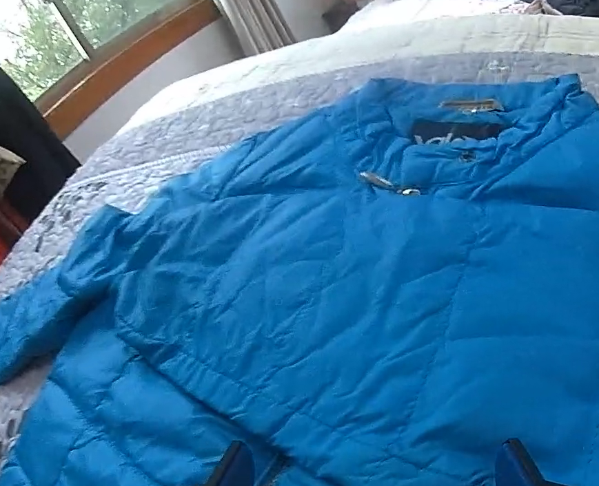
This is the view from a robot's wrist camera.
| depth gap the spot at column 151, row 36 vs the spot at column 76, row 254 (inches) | 52.1 |
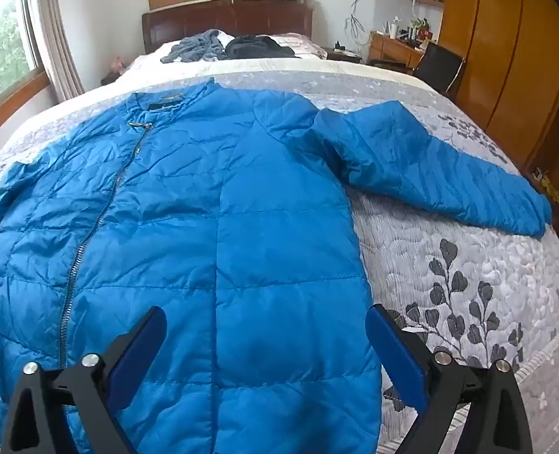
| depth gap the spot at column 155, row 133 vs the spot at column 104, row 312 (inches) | 5.8 |
